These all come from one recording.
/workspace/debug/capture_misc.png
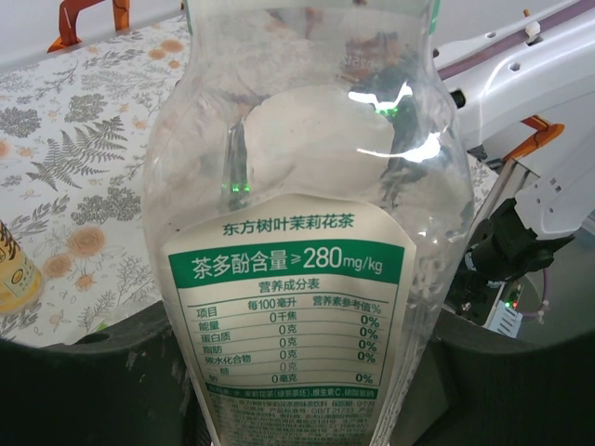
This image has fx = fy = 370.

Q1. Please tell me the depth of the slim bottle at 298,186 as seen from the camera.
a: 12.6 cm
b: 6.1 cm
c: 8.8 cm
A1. b

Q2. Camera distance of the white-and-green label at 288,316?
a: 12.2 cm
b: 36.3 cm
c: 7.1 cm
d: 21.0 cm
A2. c

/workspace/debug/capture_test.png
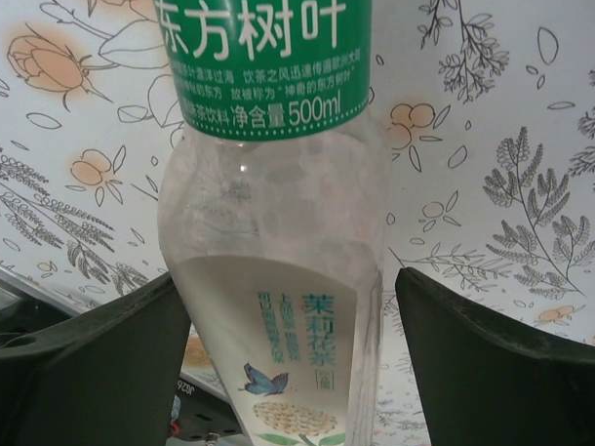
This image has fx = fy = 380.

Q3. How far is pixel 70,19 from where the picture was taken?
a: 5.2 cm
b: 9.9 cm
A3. b

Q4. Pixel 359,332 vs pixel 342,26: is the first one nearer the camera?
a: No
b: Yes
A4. a

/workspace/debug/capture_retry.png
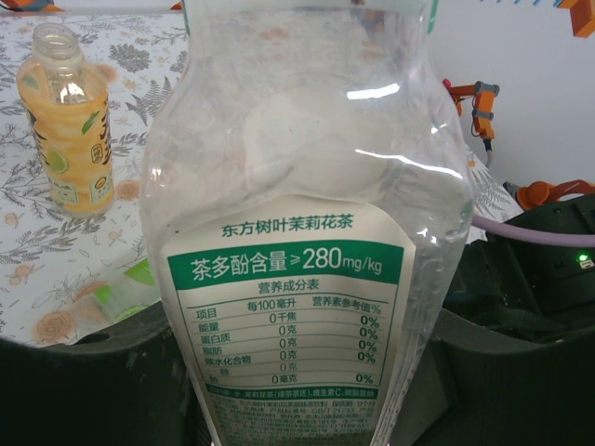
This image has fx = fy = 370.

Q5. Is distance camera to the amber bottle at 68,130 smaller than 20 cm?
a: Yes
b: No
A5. b

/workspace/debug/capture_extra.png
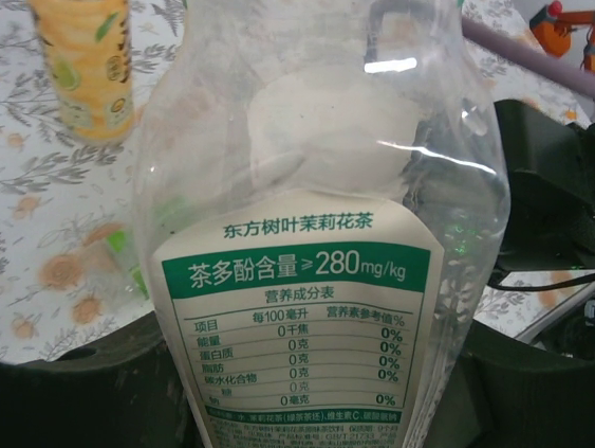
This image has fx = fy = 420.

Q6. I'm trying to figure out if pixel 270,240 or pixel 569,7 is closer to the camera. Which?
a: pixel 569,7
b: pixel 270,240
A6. b

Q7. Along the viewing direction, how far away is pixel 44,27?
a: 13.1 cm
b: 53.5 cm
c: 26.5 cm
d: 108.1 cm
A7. c

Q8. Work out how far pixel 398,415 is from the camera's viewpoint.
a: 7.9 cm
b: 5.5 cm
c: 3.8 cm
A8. a

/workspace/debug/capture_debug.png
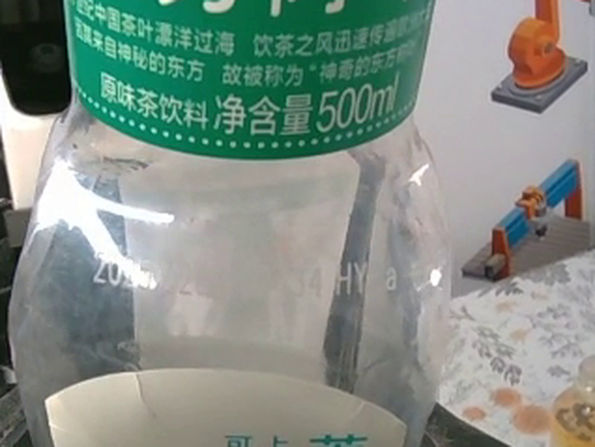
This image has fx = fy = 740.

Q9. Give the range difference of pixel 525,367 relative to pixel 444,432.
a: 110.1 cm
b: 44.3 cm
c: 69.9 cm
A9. c

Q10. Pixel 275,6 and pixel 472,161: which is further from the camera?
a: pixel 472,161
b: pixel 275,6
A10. a

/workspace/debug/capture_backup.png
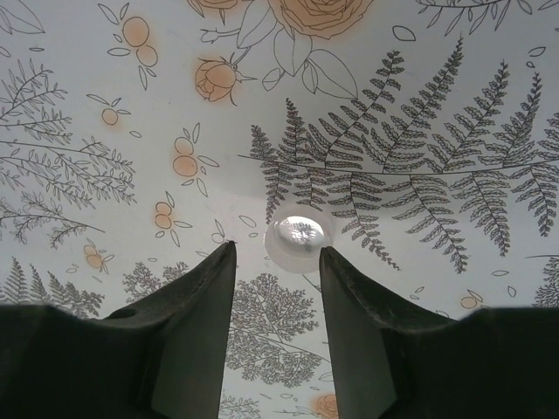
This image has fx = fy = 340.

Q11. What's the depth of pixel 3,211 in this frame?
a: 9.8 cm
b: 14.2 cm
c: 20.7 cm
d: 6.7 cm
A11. c

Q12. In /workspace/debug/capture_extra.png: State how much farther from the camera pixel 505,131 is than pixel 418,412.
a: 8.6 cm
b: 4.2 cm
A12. a

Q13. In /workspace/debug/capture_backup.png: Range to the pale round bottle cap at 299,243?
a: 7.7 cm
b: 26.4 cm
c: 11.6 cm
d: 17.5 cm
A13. d

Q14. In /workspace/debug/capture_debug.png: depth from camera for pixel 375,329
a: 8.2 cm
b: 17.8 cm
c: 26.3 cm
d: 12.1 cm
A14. a

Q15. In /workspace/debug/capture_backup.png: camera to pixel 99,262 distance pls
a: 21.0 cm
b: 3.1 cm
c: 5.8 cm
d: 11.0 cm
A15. a

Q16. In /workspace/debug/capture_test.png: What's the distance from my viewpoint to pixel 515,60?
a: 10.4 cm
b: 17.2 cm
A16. a

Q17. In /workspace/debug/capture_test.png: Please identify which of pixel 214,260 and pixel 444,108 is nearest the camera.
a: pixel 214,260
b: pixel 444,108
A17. a

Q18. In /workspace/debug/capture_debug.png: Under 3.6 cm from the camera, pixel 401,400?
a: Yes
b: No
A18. b

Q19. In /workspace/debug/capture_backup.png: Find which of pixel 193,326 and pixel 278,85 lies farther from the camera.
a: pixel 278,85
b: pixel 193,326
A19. a

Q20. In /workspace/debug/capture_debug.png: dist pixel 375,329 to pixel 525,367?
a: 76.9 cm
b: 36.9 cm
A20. a

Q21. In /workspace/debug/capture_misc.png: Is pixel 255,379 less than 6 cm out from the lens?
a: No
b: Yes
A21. a

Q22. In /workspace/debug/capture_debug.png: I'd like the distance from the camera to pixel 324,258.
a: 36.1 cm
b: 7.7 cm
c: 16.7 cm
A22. b

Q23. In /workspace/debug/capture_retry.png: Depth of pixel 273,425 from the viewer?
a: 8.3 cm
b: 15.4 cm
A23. a

